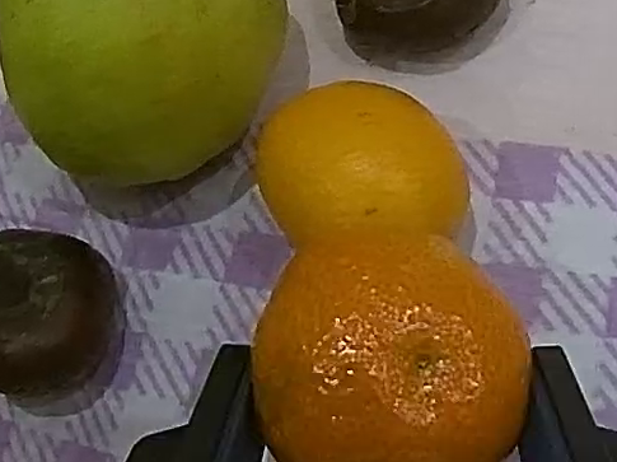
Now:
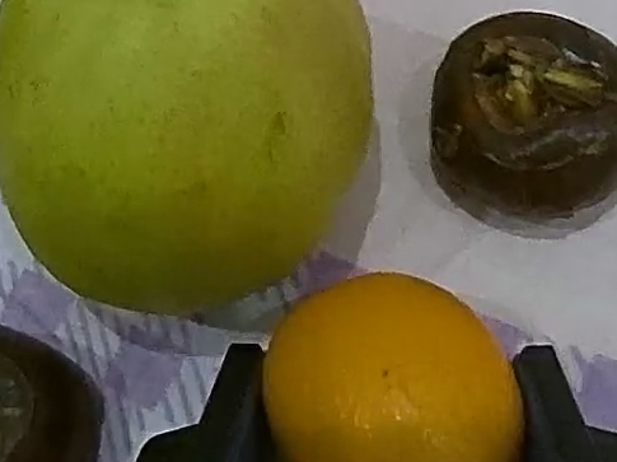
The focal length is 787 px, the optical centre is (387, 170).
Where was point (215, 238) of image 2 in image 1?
[177, 79]
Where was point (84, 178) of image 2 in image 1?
[77, 52]
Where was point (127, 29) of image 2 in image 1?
out of view
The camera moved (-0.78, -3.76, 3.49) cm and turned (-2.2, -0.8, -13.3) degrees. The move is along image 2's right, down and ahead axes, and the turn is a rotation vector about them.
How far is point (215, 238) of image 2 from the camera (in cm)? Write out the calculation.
Match in image 1: (177, 79)
Lens distortion: too large to triangulate
Depth by eye ≈ 9.8 cm
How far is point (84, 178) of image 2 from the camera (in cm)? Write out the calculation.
Match in image 1: (77, 52)
Lens distortion: too large to triangulate
Depth by eye ≈ 9.1 cm
